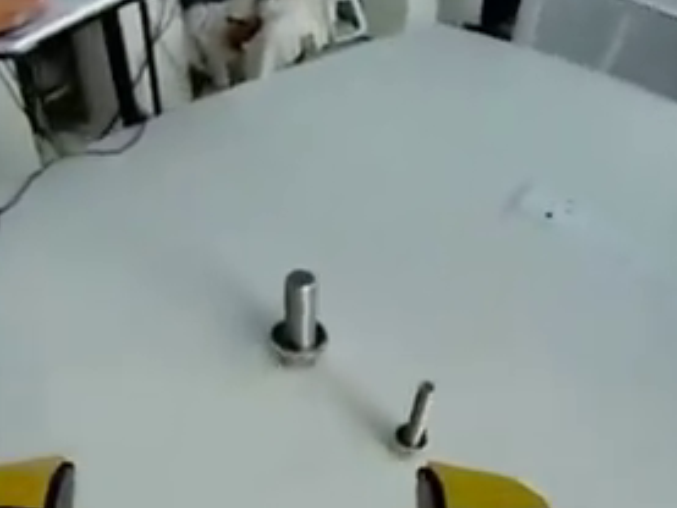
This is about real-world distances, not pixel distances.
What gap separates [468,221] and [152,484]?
35.4 centimetres

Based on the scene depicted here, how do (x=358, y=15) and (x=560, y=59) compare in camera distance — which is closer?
(x=560, y=59)

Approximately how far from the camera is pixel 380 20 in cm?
316.2

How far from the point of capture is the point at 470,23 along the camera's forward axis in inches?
134.97

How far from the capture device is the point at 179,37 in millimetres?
2415

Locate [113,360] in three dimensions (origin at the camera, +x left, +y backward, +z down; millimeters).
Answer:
(155, -334, 76)

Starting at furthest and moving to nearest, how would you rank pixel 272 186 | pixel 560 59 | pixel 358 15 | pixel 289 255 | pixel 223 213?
1. pixel 358 15
2. pixel 560 59
3. pixel 272 186
4. pixel 223 213
5. pixel 289 255

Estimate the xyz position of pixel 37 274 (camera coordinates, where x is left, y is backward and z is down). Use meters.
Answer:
(0.261, -0.400, 0.019)

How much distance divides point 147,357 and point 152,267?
101mm

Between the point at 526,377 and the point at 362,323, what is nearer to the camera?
the point at 526,377

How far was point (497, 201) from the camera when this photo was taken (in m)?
0.51

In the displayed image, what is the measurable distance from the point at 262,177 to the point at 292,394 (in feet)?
0.91

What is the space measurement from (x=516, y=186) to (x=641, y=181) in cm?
19.4

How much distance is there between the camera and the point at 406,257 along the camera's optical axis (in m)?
0.44

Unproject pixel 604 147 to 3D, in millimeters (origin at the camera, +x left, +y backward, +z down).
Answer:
(-371, -634, -138)

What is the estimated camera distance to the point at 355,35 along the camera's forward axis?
245.5 centimetres

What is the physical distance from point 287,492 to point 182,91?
2597 millimetres

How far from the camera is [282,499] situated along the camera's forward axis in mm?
265

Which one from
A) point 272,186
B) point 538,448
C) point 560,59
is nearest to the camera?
point 538,448

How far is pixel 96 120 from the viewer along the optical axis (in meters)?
2.67

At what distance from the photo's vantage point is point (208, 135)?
0.61 m

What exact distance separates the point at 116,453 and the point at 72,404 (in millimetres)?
53

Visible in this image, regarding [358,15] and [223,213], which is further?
[358,15]
